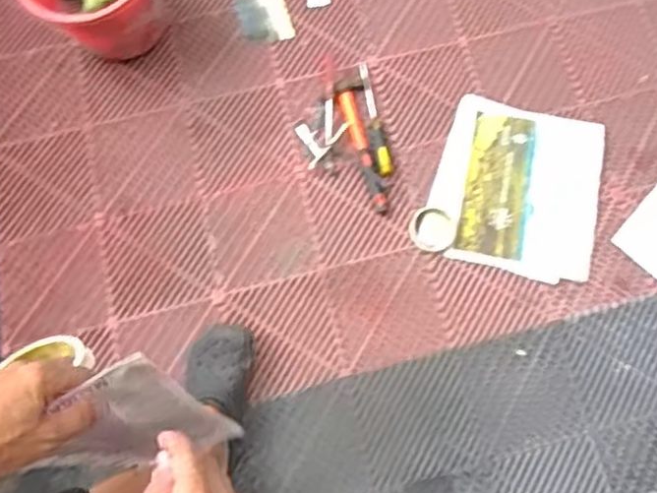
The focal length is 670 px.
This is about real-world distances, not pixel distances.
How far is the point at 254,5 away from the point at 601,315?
95.6cm

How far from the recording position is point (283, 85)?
4.568 feet

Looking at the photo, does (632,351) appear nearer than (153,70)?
Yes

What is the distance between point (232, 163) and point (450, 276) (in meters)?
0.49

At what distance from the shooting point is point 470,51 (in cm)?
137.1

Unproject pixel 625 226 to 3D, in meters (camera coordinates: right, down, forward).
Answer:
(0.579, -0.042, 1.271)

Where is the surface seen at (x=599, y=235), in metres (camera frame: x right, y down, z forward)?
(0.527, -0.025, 1.271)

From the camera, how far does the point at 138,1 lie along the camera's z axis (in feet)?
4.03

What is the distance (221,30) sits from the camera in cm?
143.4

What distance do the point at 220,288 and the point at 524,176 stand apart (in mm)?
631

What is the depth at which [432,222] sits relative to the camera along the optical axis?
1295 mm

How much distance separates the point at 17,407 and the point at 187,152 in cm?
88.4

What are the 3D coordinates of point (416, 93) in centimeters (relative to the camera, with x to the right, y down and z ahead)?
(18.7, -32.1, 136.0)

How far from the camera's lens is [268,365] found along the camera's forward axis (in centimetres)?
130.0

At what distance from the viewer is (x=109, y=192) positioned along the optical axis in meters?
1.41

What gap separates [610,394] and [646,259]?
26.1 cm

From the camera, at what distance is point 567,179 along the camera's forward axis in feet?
4.23

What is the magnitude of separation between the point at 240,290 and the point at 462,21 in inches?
28.70

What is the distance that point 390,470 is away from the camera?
1.25m

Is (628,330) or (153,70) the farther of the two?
(153,70)
